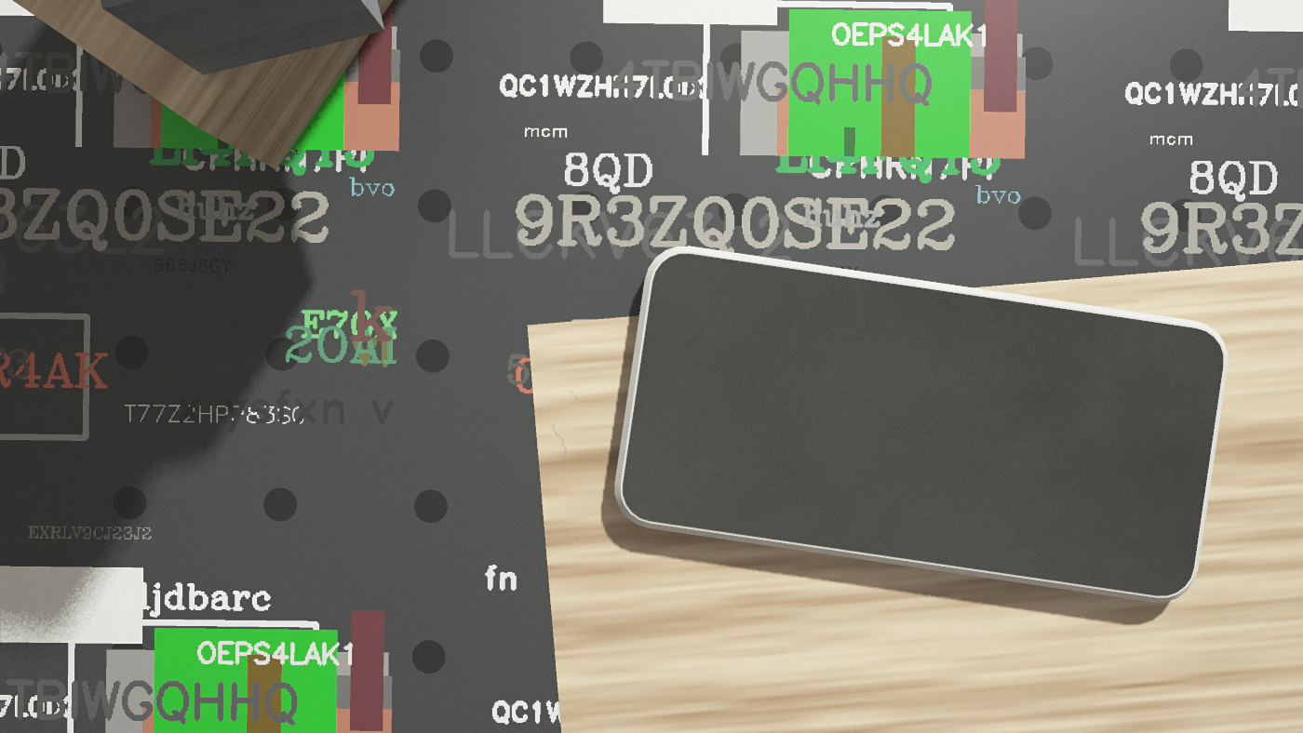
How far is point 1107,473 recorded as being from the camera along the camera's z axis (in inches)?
10.13

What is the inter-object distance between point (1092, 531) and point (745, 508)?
8.6cm

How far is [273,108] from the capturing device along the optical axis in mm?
244

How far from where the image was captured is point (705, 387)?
25.7cm

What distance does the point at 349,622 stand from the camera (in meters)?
0.27

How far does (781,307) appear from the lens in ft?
0.84

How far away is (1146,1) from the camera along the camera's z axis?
26.6cm

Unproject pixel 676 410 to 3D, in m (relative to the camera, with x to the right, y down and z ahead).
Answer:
(0.006, 0.011, 0.257)

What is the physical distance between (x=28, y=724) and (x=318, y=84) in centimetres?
17.9

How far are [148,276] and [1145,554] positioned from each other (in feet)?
0.86

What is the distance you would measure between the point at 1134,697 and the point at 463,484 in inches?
7.09

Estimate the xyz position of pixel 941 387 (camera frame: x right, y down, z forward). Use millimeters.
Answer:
(72, 5, 257)

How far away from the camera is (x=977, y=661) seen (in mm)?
265

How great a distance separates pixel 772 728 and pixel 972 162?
0.505ft

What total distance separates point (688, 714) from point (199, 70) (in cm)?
18.9

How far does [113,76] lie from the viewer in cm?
26.6

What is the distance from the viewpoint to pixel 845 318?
25.7 centimetres

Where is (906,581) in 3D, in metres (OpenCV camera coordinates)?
(0.065, 0.055, 0.265)
